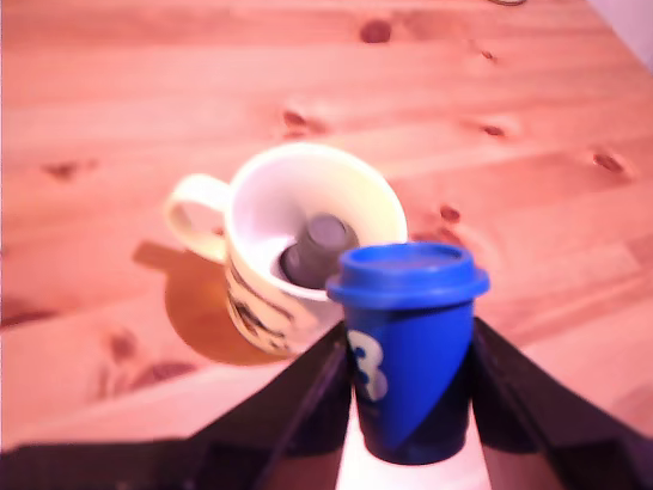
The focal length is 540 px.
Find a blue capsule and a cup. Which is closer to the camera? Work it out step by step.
Blue capsule: pixel (409, 355), depth ≈ 10.6 cm
Cup: pixel (290, 237), depth ≈ 31.0 cm
Compare the depths: 10.6 < 31.0
Answer: blue capsule
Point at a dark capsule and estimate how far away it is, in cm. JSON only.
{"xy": [318, 249], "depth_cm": 27.2}
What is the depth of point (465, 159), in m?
0.417
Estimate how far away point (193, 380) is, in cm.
26.5
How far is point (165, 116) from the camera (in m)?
0.351
